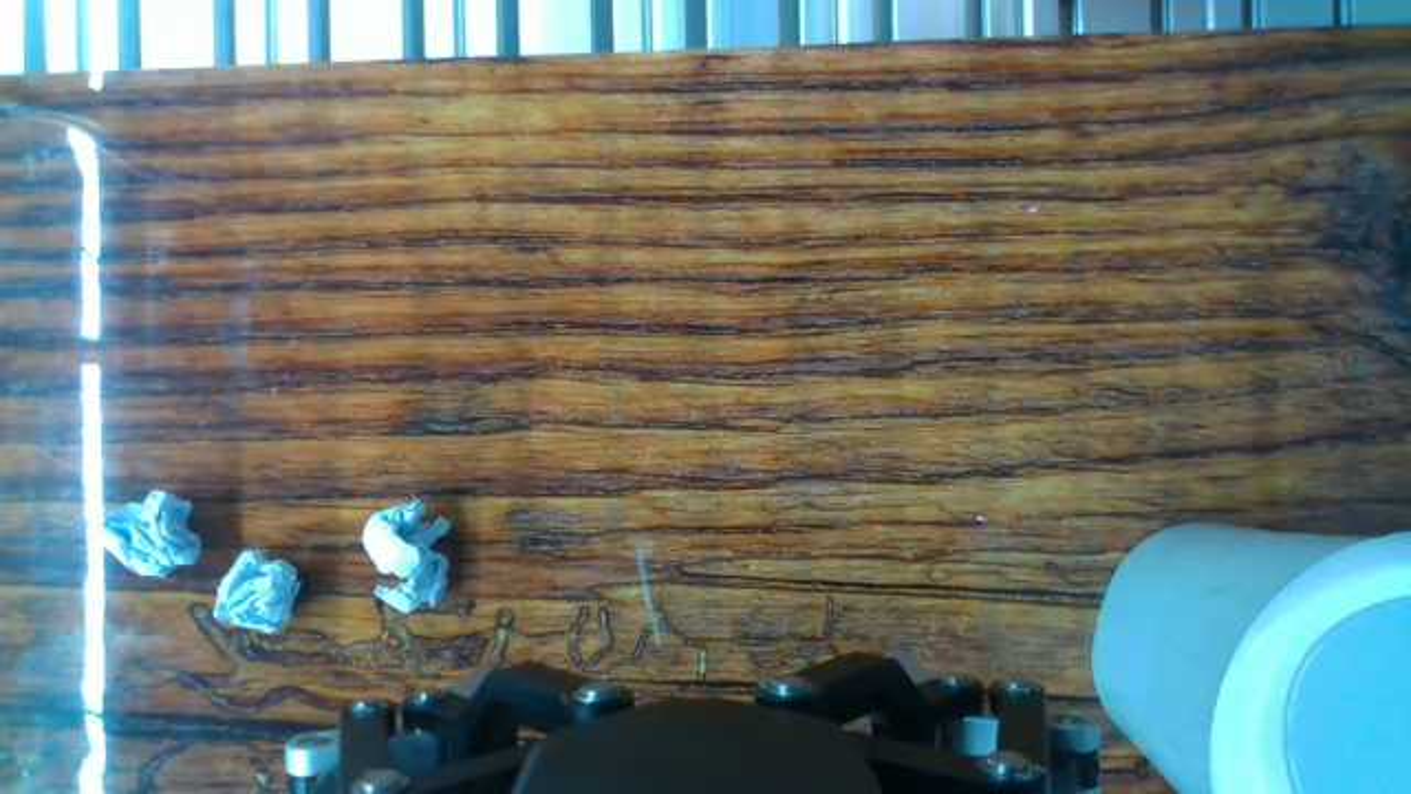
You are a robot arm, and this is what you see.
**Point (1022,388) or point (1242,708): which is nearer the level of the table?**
point (1022,388)

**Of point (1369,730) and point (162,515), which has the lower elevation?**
point (162,515)

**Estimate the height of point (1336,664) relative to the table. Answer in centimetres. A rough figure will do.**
14 cm

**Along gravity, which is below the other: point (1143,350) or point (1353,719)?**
point (1143,350)

